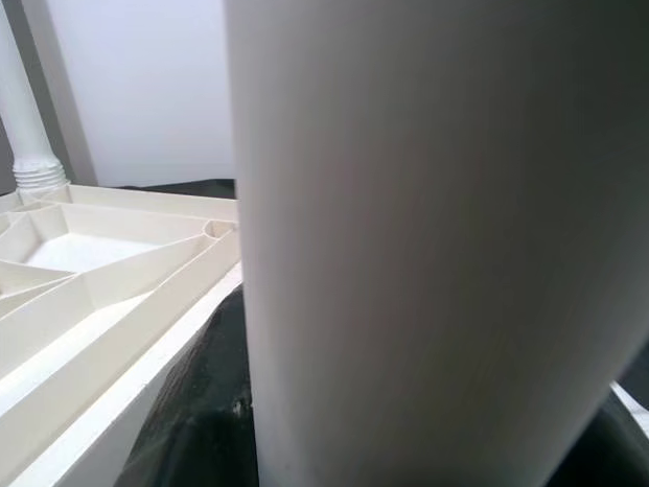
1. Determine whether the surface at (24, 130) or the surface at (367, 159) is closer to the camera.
the surface at (367, 159)
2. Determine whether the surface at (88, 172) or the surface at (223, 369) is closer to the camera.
the surface at (223, 369)
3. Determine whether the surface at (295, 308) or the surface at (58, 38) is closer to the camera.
the surface at (295, 308)
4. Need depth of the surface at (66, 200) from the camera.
approx. 47.3 centimeters
